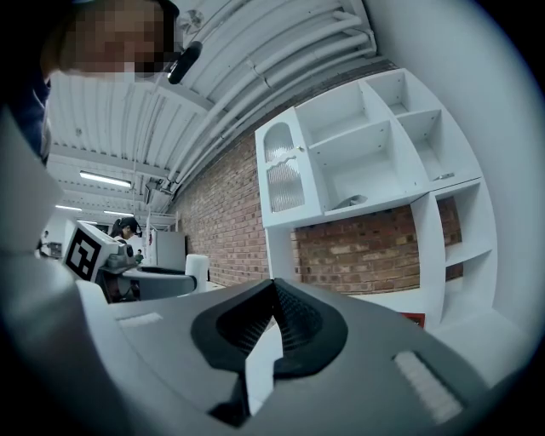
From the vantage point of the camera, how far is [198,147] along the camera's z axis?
147.9 centimetres

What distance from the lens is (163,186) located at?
224.3cm

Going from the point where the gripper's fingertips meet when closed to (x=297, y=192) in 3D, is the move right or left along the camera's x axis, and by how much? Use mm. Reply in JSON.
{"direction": "right", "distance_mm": 107}

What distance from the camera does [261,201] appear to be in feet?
2.143

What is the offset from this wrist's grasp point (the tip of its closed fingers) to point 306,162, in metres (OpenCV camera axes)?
(0.147, -0.288, 0.414)

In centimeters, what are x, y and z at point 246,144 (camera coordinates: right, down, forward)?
(-31.5, -81.1, 131.2)

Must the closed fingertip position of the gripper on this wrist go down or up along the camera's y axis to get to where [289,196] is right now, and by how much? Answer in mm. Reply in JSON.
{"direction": "up", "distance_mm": 144}

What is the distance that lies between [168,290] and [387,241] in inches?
33.47

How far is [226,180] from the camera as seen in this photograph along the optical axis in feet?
4.783

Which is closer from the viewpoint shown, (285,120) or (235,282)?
(285,120)

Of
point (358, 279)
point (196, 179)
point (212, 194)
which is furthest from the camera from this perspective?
point (196, 179)

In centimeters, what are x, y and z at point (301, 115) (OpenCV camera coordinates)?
(15.7, -60.2, 63.9)

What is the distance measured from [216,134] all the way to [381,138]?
161.7 centimetres

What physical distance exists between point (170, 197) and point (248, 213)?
2918 millimetres

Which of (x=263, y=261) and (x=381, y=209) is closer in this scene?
(x=381, y=209)

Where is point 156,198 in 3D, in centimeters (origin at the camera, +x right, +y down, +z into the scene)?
(-311.1, -46.4, 265.1)

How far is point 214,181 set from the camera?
5.364 feet

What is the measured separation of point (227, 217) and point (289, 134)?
1.052m

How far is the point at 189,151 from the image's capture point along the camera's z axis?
1693 millimetres

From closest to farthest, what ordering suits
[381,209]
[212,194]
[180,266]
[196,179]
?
[381,209], [212,194], [180,266], [196,179]

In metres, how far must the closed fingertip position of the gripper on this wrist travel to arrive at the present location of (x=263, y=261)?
0.962

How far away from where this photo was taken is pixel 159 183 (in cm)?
240.1

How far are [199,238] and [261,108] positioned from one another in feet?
6.156

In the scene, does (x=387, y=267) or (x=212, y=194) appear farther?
(x=212, y=194)

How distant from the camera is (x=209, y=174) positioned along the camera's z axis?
1.761m

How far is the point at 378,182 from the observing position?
541 millimetres

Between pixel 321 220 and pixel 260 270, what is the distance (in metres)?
0.702
